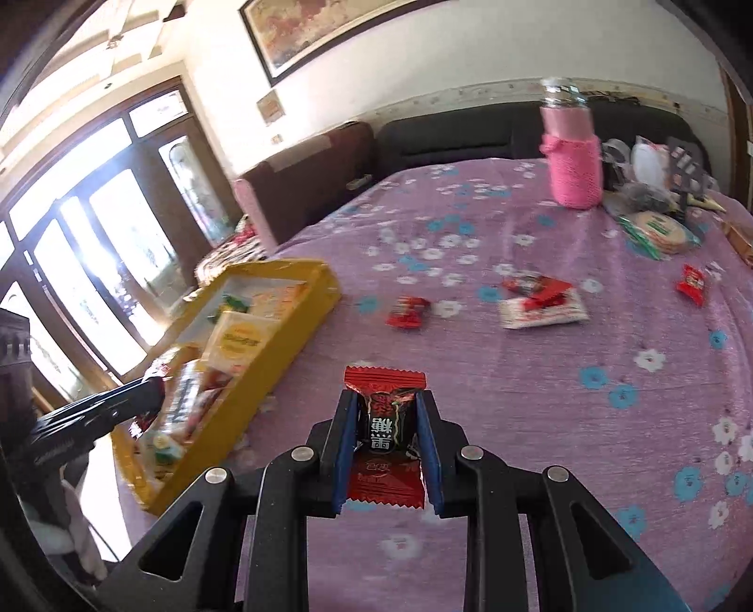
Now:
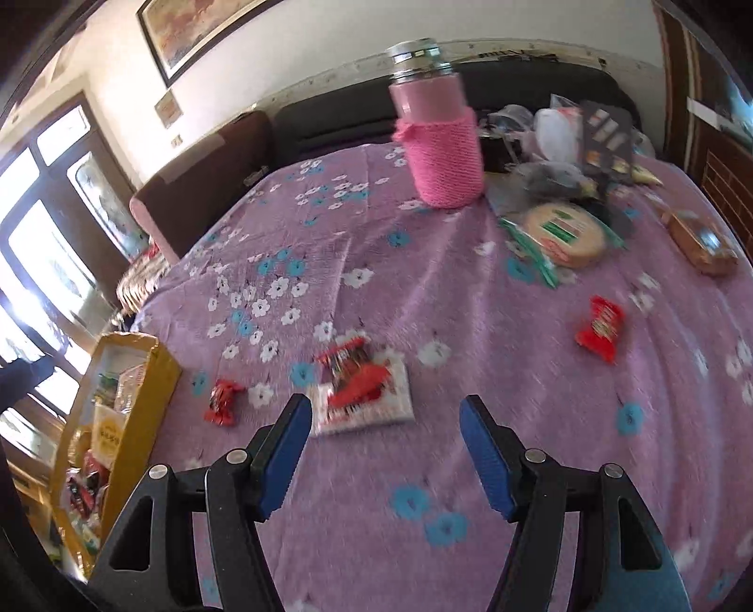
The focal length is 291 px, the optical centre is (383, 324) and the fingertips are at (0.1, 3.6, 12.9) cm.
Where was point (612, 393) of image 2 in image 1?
[703, 323]
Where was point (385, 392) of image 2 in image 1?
[568, 301]
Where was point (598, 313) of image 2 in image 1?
[689, 274]
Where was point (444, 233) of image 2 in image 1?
[579, 222]
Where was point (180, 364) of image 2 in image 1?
[341, 289]
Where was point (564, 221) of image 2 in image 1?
[659, 223]
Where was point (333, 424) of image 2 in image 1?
[530, 320]
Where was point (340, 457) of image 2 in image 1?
[534, 345]
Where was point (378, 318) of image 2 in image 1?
[545, 264]
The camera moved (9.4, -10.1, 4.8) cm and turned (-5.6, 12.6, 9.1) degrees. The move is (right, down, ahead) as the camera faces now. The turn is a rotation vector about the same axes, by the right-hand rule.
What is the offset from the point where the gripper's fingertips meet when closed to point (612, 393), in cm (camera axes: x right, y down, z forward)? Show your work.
In image 1: (703, 323)
Lens distortion: too large to triangulate
Depth ≈ 13.6 cm
Right of the camera ≈ 14.2 cm
Down from the camera ≈ 4.3 cm
Offset = (right, down, depth) − fingertips = (14.2, 4.3, 13.6) − (0.1, 3.6, 12.9) = (14.1, 0.7, 0.7) cm
If I closed now, would that point be between the fingertips? no
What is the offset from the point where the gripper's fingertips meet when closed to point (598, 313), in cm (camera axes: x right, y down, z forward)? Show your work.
In image 1: (689, 274)
Lens distortion: too large to triangulate
Depth ≈ 15.8 cm
Right of the camera ≈ 14.5 cm
Down from the camera ≈ -0.7 cm
Offset = (right, down, depth) − fingertips = (14.5, -0.7, 15.8) − (0.1, 3.6, 12.9) = (14.4, -4.3, 2.9) cm
If I closed now, would that point be between the fingertips? no
